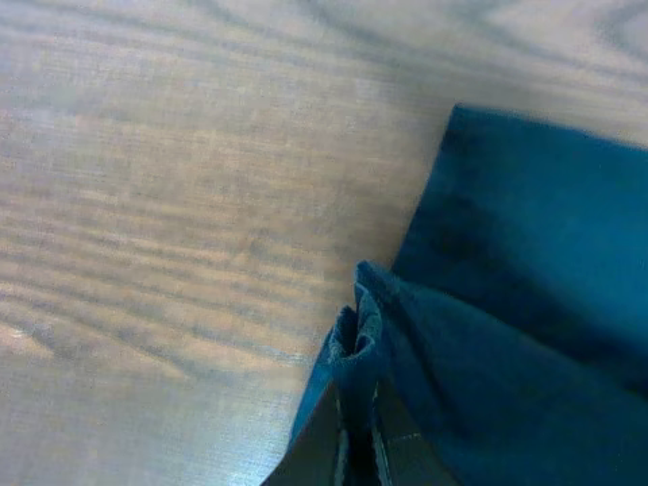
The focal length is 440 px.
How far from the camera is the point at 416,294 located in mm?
230

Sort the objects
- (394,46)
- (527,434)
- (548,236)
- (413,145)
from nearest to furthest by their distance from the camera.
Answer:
(527,434), (548,236), (413,145), (394,46)

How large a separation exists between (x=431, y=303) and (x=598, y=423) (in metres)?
0.10

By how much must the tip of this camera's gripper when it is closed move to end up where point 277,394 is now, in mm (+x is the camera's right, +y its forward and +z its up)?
(-30, 130, -43)

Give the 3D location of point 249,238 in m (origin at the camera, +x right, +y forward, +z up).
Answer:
(-0.041, 0.249, 0.003)

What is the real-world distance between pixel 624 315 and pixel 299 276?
17.3 centimetres

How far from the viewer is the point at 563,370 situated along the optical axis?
214 millimetres

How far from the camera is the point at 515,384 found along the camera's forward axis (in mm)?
214

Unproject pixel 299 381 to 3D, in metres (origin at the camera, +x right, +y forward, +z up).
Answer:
(-0.012, 0.225, -0.070)

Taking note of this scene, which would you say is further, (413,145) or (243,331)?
(413,145)

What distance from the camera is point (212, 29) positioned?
0.959 ft

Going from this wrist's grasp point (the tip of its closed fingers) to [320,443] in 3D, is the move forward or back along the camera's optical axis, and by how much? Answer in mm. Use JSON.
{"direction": "back", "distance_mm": 30}

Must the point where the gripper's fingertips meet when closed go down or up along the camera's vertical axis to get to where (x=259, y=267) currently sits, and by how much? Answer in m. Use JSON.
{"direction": "up", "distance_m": 0.020}

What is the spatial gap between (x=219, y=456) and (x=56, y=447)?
0.271 feet

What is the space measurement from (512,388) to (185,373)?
0.17 m

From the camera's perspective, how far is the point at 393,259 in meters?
0.24

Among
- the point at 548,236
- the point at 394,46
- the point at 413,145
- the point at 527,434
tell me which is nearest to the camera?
the point at 527,434

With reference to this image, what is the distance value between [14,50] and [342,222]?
0.25m

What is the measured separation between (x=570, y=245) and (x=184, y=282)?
0.21m

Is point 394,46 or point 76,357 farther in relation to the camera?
point 394,46

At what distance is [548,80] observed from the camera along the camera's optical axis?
0.853 ft

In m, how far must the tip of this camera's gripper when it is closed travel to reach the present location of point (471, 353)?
0.14

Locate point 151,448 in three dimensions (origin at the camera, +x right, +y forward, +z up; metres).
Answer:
(-0.085, 0.223, -0.102)

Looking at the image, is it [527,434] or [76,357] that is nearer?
[527,434]

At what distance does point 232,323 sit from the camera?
0.24 m

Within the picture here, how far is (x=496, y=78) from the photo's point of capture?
0.26m

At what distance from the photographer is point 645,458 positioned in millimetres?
197
